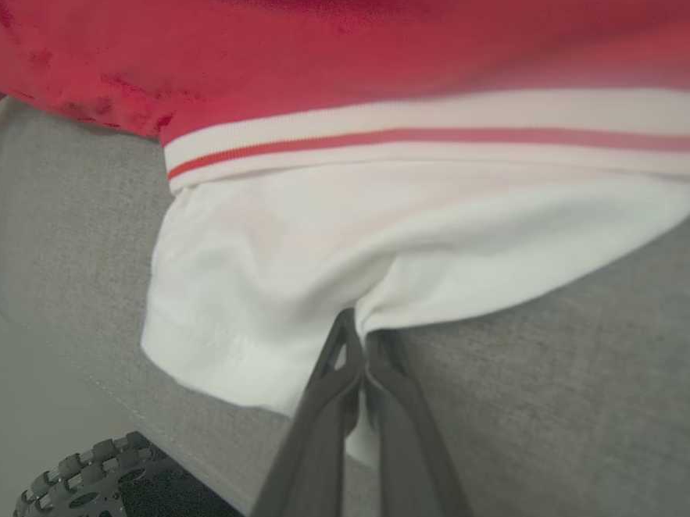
the depth at the point at (534, 319)? Measure in m. Round it. Answer: 0.09 meters
How far is it from the white sleeve at (359, 239) over to the wheel at (86, 496)? Measure in m. Round it. Answer: 0.44 meters
I'm trying to figure out if the white sleeve at (359, 239) or the wheel at (86, 496) is closer to the camera. Which? Answer: the white sleeve
Is distance camera to the point at (630, 37) smaller than 0.18 meters? Answer yes or no. Answer: yes
how far away is the point at (139, 211) from the camera in this shot
Measure in m. Round it. Answer: 0.16 meters
How far off is the point at (668, 360) from whoever took this picture? Measure in m. Round it. Answer: 0.07 meters
Is the point at (132, 465) nearer to the point the photo was taken from than the point at (538, 22)? Answer yes or no. Answer: no
